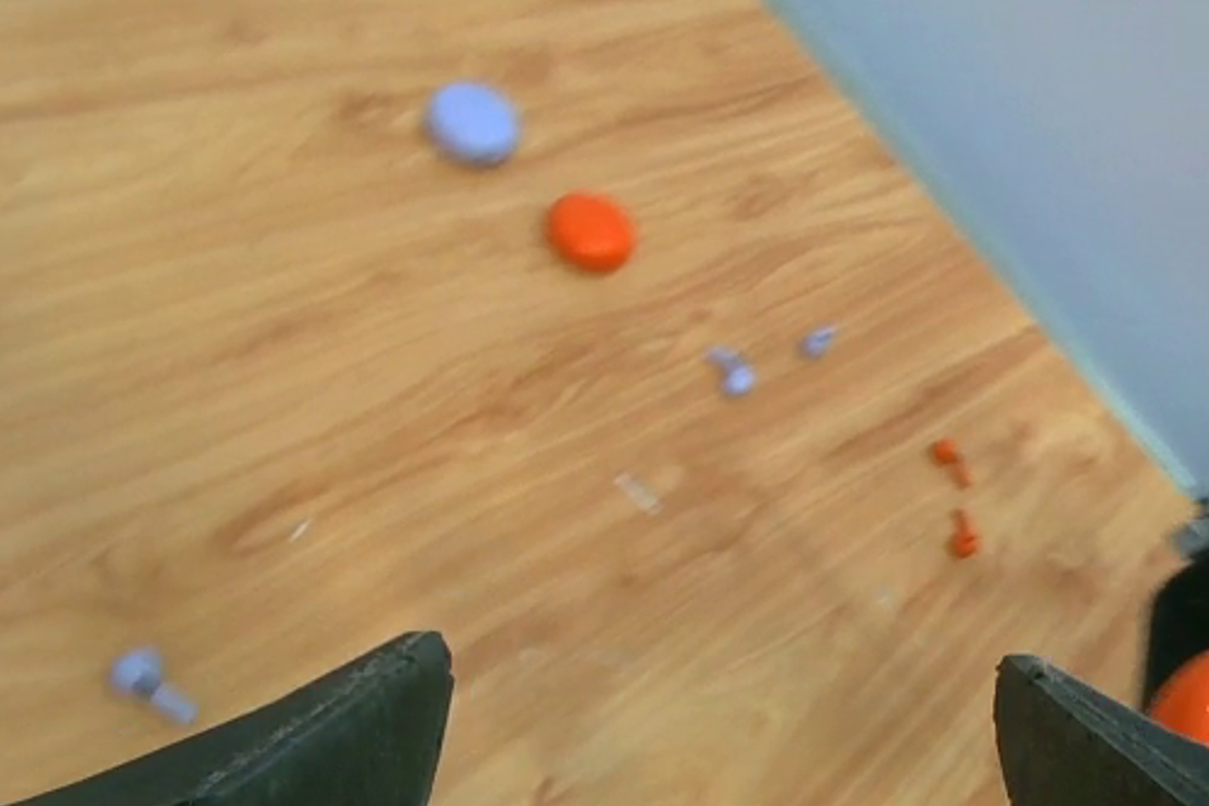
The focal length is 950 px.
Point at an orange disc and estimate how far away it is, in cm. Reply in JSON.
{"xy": [588, 224], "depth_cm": 51.3}
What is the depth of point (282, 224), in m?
0.452
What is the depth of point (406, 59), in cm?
53.6
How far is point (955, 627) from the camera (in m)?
0.525
